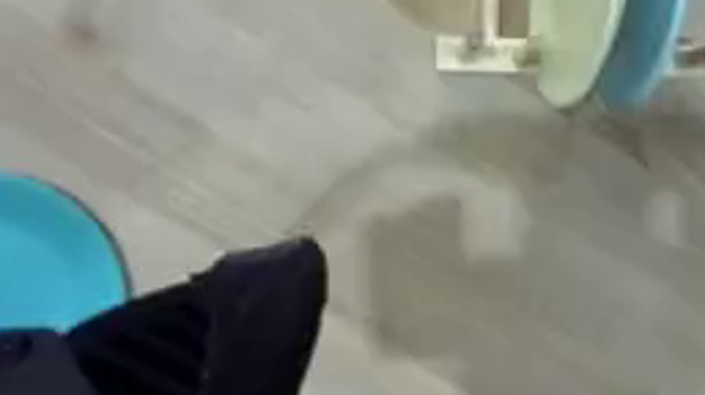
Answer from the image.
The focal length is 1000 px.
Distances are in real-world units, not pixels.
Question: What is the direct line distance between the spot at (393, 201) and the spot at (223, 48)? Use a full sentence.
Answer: The distance separating the spot at (393, 201) and the spot at (223, 48) is roughly 102 millimeters.

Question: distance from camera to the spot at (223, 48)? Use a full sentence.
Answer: The depth at the spot at (223, 48) is 469 millimeters.

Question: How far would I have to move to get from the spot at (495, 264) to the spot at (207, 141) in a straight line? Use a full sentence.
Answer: The distance of the spot at (495, 264) from the spot at (207, 141) is about 142 millimeters.

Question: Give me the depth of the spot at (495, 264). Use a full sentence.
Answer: From the lens, the spot at (495, 264) is about 471 millimeters away.

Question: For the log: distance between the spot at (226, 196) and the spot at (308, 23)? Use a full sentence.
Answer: distance from the spot at (226, 196) to the spot at (308, 23) is roughly 87 millimeters

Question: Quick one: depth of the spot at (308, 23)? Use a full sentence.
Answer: The distance between the lens and the spot at (308, 23) is 466 millimeters.

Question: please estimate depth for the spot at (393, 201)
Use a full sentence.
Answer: The camera is separated from the spot at (393, 201) by 470 millimeters.

